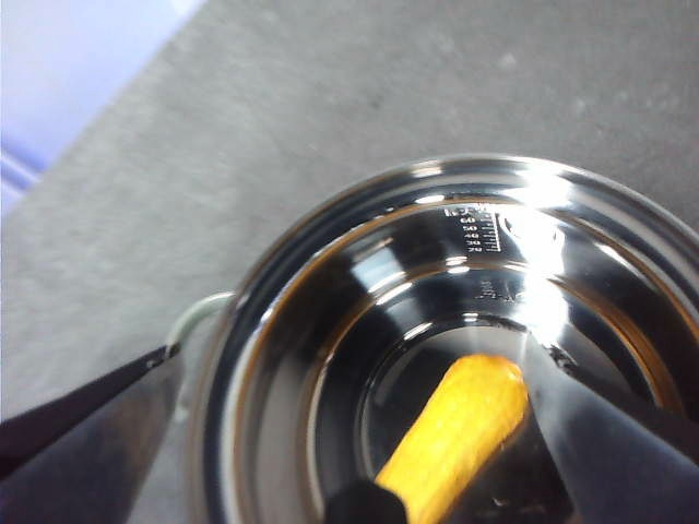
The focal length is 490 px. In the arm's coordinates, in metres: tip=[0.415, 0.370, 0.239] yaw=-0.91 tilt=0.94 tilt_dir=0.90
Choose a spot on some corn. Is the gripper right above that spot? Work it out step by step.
Corn: pixel (463, 432)
Where the gripper would land: (433, 441)
Error right in the image ≈ 0.014 m
Error up in the image ≈ 0.003 m
Image right, in the arm's axes = (cos(yaw), sin(yaw)) = (cos(-0.91), sin(-0.91)) = (0.614, -0.790)
Image up, in the arm's axes = (-sin(yaw), cos(yaw)) = (0.790, 0.614)
Move = error right · image right + error up · image up = 0.014 · (0.614, -0.790) + 0.003 · (0.790, 0.614) = (0.011, -0.009) m
Target = tip + move = (0.415, 0.370) + (0.011, -0.009) = (0.426, 0.361) m
Distance to move = √(0.011² + (-0.009)²) = 0.014 m
Lined up (within 0.02 m)? 0.014 < 0.02, so yes
